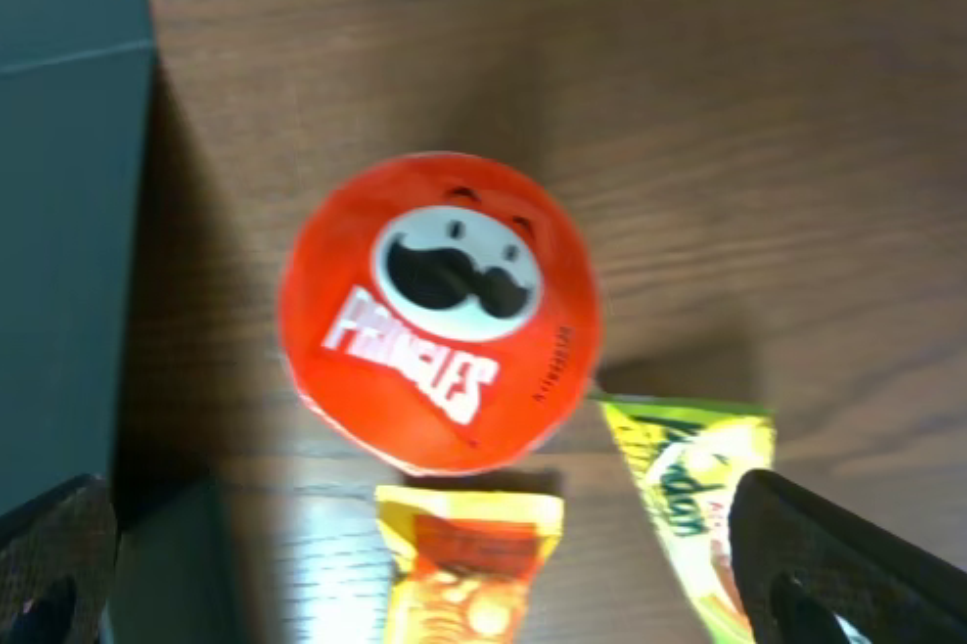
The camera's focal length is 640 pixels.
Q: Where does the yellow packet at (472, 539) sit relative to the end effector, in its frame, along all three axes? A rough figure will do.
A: right by 2 centimetres, then down by 10 centimetres, then forward by 9 centimetres
